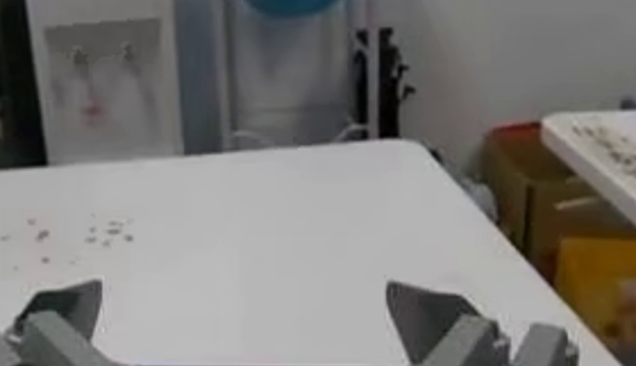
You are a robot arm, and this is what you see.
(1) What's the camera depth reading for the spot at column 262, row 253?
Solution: 0.5 m.
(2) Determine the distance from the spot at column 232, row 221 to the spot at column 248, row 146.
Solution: 1.4 m.
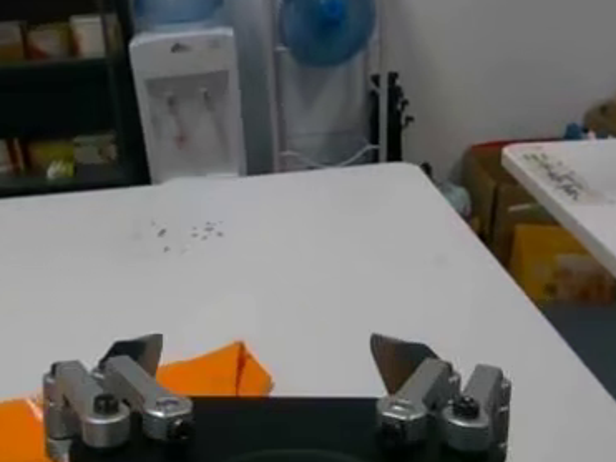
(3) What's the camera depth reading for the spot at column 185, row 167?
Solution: 1.6 m.
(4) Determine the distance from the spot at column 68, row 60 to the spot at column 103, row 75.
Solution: 0.3 m.
